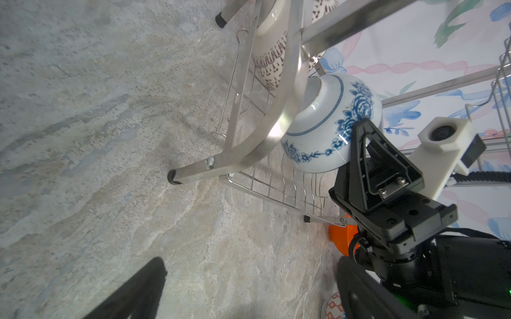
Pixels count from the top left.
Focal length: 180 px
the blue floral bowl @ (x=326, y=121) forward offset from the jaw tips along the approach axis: 10.2 centimetres
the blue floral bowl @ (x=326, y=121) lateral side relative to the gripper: Right
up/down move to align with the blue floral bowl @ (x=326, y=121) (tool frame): Up 4.5 centimetres
